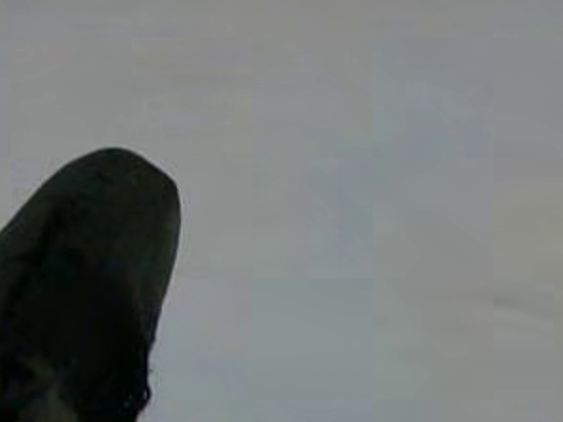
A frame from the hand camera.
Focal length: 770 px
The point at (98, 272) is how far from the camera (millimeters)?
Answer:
81 mm
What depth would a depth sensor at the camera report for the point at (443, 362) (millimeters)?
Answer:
259 mm
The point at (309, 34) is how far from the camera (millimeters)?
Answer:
407 mm
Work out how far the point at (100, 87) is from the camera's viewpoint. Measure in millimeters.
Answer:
414 mm
